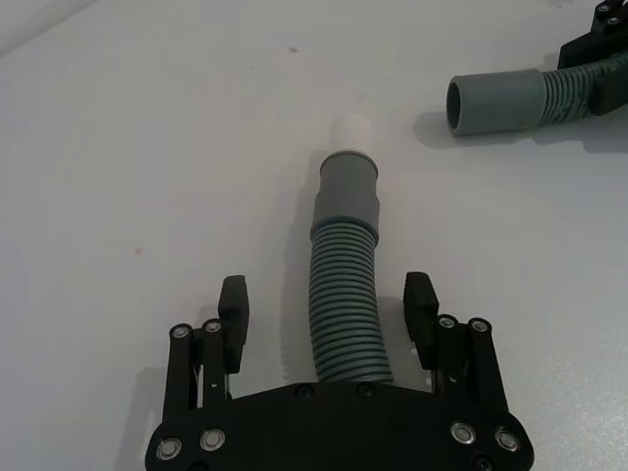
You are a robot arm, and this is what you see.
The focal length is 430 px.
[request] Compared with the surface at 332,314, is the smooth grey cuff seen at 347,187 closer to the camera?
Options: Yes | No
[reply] No
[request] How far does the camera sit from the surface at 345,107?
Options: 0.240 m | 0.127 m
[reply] 0.240 m
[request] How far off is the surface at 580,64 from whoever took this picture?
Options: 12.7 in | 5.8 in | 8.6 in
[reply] 8.6 in
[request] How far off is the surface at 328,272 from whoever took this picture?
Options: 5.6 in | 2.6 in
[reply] 5.6 in
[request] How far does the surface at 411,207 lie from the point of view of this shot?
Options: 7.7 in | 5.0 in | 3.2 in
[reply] 7.7 in
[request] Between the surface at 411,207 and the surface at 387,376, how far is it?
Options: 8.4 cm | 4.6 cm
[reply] 8.4 cm
